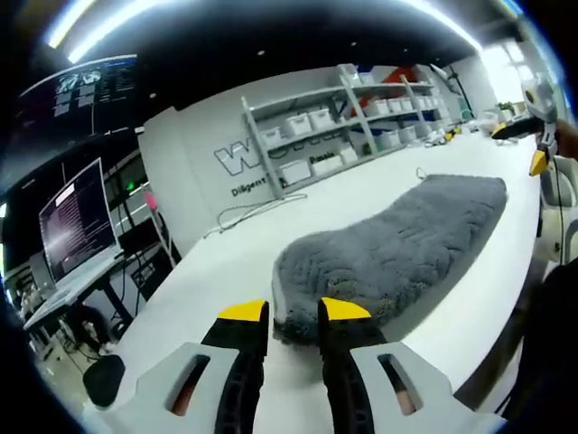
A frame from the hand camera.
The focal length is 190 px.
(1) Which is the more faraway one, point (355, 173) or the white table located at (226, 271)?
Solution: point (355, 173)
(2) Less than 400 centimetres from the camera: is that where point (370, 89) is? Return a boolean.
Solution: true
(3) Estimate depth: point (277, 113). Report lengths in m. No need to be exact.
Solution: Close to 2.57 metres.
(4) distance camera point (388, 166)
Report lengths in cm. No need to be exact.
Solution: I'd estimate 82 centimetres.
